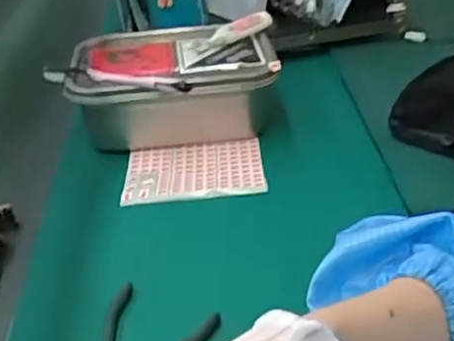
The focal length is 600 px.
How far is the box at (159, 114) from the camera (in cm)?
71.1
